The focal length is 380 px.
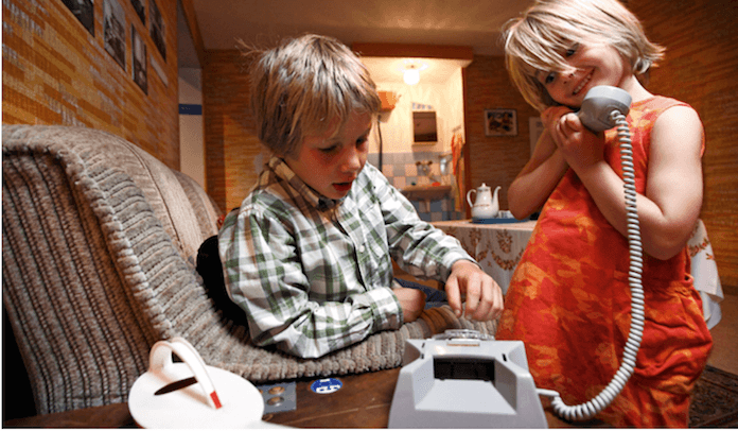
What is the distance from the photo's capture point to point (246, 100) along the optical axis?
14.4 feet

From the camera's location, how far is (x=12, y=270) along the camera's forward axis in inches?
19.4

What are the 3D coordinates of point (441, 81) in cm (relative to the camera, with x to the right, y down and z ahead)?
(99, -183, 521)

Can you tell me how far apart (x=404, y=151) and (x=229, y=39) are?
2.42 m

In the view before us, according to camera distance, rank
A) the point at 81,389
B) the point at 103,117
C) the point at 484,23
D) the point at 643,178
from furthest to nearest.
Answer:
the point at 484,23 > the point at 103,117 > the point at 643,178 > the point at 81,389

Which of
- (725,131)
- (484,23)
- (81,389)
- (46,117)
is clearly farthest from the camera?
(484,23)

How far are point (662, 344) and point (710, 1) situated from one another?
146 inches

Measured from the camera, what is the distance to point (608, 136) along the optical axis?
66 cm

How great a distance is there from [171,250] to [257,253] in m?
0.13

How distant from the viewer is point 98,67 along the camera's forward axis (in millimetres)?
1258

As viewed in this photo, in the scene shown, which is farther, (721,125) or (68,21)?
(721,125)

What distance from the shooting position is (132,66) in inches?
65.9

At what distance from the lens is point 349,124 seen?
66cm

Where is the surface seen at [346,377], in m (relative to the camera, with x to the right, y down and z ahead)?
(-0.03, 0.24, 0.57)

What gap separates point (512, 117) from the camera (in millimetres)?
5012

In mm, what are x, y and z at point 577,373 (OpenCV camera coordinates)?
(368, 278, 676)

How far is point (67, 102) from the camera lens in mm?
1003

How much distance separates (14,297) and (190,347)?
0.85ft

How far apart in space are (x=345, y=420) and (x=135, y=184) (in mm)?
475

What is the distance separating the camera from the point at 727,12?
2.87 meters

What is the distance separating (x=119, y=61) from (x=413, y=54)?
11.5ft

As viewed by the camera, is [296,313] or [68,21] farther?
[68,21]
